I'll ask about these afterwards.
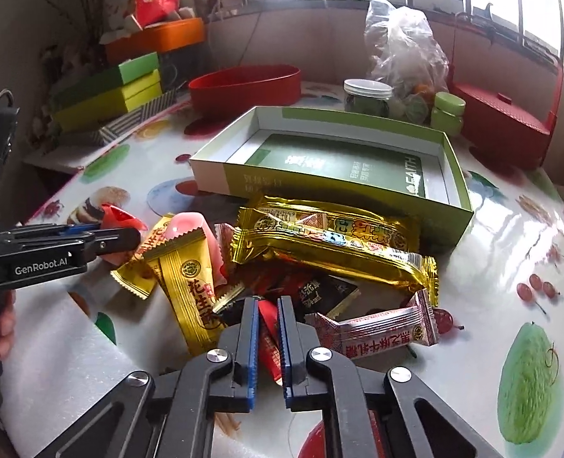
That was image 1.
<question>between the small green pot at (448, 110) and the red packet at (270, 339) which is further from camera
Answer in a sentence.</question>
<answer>That would be the small green pot.</answer>
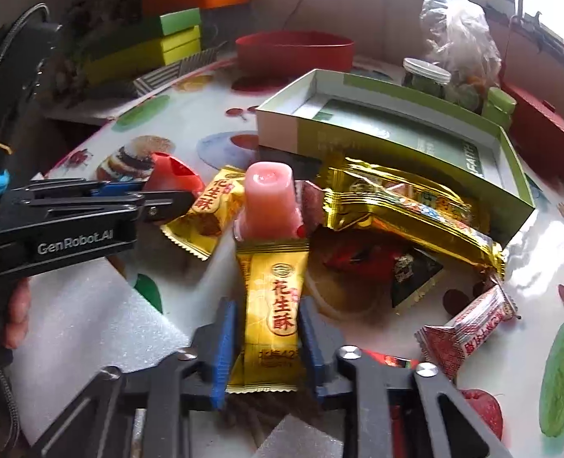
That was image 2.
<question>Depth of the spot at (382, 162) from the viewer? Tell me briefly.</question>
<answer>Roughly 17.5 cm from the viewpoint.</answer>
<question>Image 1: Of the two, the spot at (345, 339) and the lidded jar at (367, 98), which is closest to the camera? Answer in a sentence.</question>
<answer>The spot at (345, 339) is nearer.</answer>
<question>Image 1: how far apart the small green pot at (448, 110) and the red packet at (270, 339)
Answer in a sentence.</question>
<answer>My estimate is 38.1 cm.</answer>
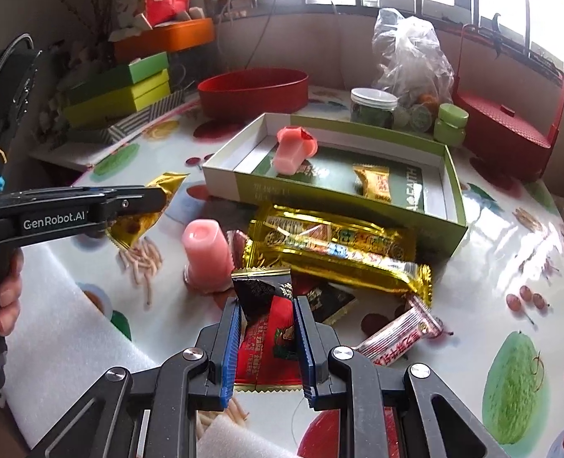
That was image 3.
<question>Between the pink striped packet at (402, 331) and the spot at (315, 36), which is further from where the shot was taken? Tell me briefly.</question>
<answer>the spot at (315, 36)</answer>
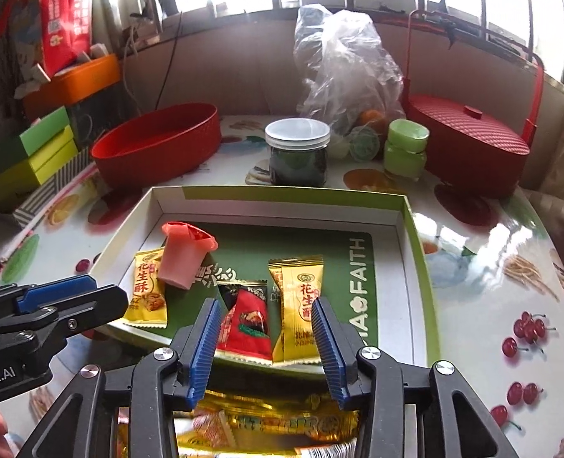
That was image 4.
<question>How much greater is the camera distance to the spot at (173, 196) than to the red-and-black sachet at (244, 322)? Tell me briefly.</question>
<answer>Roughly 9.6 cm.</answer>
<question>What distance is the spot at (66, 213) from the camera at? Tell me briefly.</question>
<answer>Roughly 28.3 cm from the viewpoint.</answer>
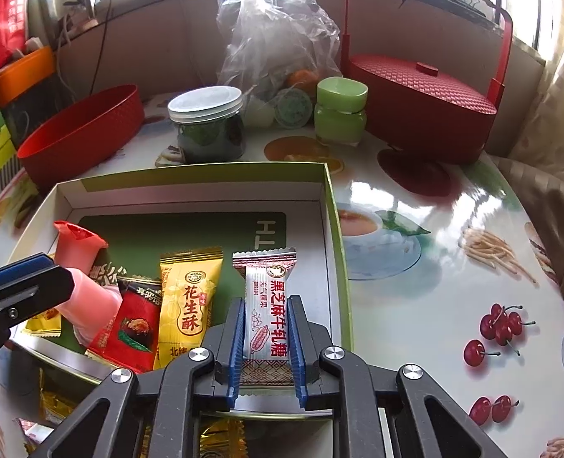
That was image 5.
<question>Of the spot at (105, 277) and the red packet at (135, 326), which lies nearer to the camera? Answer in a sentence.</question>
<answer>Pretty sure it's the red packet at (135, 326).</answer>
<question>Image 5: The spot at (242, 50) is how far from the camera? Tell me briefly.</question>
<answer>Looks like 23.1 cm.</answer>
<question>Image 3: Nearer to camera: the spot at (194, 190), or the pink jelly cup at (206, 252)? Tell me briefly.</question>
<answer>The pink jelly cup at (206, 252).</answer>
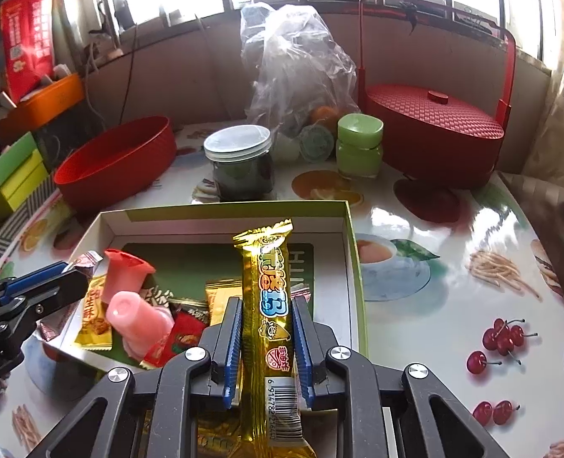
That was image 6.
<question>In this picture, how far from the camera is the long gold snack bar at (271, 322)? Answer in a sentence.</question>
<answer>It's 10.4 cm away.</answer>
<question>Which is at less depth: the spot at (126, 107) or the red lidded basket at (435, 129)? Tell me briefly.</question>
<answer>Should be the red lidded basket at (435, 129).</answer>
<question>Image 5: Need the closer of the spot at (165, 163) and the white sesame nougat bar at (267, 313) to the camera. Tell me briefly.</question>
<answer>Going with the white sesame nougat bar at (267, 313).</answer>
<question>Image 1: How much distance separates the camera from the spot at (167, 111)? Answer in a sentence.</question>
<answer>Its depth is about 48.6 cm.</answer>
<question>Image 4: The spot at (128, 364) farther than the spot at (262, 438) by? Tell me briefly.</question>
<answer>4.0 cm behind.</answer>
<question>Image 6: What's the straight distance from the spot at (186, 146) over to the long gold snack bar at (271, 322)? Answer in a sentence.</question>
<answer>They're about 37.4 cm apart.</answer>
